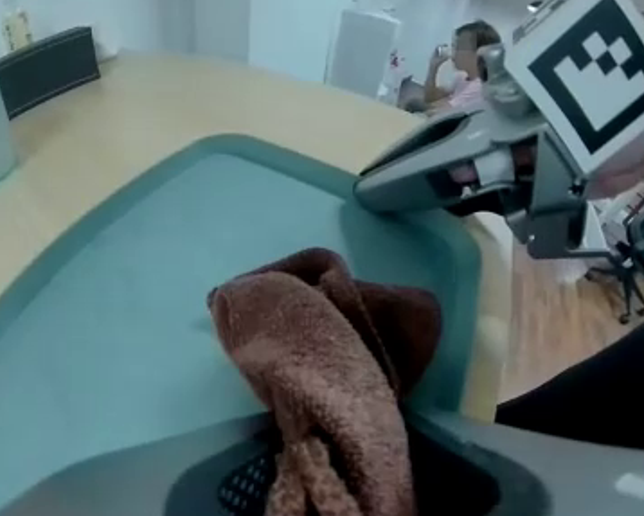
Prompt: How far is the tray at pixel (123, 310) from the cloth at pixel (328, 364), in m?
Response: My estimate is 0.119 m.

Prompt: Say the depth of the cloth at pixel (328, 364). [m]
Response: It's roughly 0.082 m from the lens.

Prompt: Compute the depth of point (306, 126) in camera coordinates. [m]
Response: 0.285 m or so.

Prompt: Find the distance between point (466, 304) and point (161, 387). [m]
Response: Somewhere around 0.169 m.

